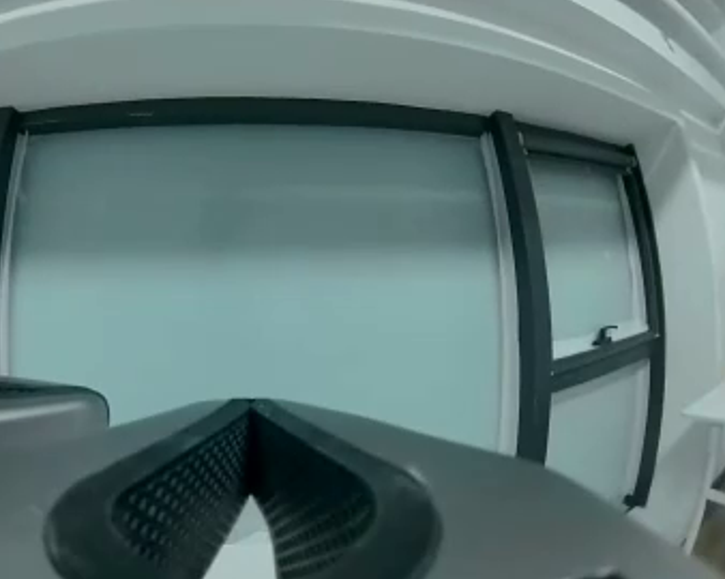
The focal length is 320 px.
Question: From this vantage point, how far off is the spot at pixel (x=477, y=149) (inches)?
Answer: 44.6 inches.

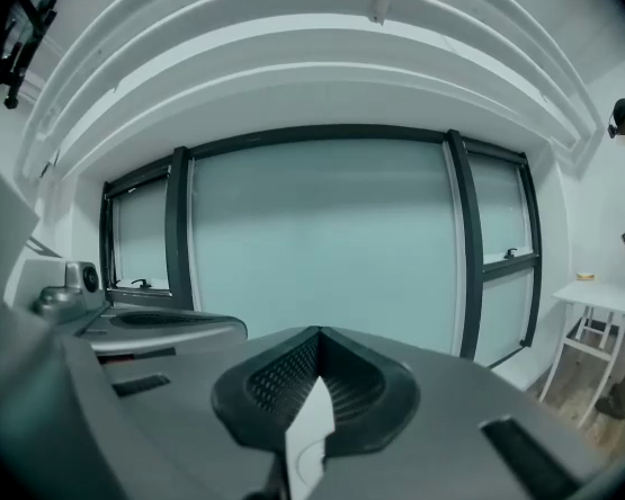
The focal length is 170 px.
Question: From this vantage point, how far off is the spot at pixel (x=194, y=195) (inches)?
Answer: 33.9 inches.

